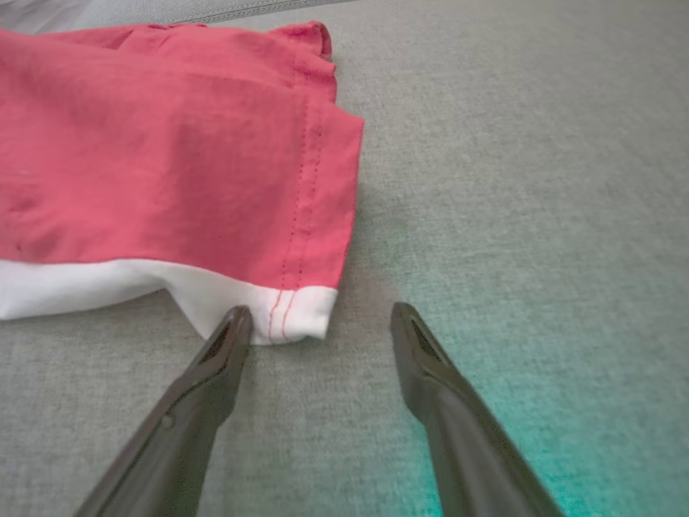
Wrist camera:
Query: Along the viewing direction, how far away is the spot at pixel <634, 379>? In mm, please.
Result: 94 mm.
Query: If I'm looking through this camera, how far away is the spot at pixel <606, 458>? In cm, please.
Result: 8.4 cm.
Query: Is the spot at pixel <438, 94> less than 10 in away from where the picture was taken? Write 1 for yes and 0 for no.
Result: 1
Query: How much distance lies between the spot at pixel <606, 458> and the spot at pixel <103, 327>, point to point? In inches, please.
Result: 5.6 in.
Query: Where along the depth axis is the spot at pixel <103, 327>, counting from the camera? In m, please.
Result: 0.104 m.
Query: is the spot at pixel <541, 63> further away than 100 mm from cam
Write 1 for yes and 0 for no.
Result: 1
